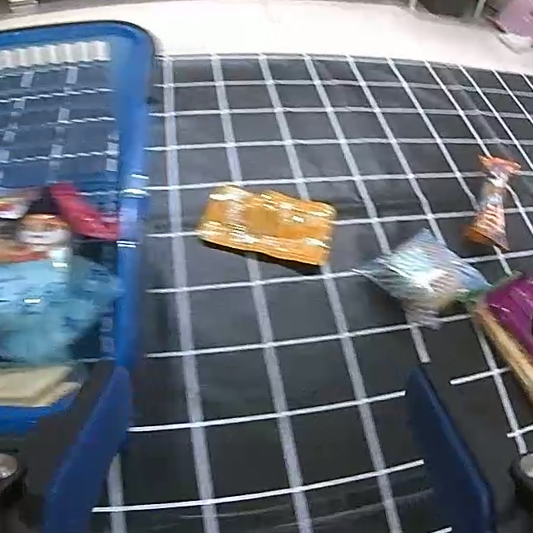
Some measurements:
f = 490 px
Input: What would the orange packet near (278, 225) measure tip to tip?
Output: 9.3cm
